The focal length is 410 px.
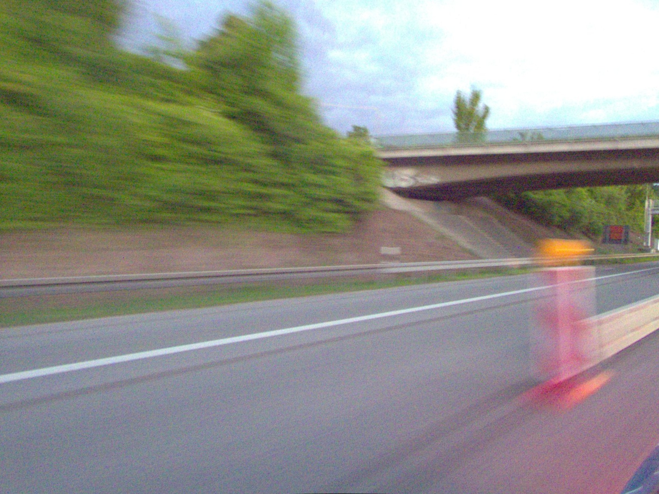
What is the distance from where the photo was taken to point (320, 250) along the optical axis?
58.8 feet

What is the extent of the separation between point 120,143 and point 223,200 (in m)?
4.20

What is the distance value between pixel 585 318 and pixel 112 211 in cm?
1399

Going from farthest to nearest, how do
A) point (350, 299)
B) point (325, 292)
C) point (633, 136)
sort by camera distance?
1. point (633, 136)
2. point (325, 292)
3. point (350, 299)

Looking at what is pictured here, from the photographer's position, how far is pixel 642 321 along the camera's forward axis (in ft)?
21.1

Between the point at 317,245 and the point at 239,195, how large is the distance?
4.08 metres

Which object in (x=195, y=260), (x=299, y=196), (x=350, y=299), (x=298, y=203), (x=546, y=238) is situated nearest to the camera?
(x=350, y=299)

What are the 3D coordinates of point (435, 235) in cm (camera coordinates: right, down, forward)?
(667, -72, 2541)

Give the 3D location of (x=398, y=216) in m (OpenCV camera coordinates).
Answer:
(4.32, -1.82, 25.38)

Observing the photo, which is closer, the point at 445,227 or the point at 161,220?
the point at 161,220

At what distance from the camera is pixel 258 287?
13.4m

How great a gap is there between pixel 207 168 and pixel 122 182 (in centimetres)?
321

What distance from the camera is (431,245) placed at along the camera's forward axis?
78.2 ft

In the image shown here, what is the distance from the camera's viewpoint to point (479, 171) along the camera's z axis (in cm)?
2800

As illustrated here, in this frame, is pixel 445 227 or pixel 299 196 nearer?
pixel 299 196

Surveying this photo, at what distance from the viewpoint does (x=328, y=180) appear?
713 inches

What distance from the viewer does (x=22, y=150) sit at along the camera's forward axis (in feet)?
39.4

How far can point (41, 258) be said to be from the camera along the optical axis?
1146cm

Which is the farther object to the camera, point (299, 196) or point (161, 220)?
point (299, 196)

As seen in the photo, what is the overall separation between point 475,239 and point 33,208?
2455 cm

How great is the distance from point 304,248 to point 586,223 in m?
46.6

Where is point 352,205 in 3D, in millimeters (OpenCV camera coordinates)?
(1116, -1969, 19883)

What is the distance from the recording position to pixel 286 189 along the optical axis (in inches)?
726
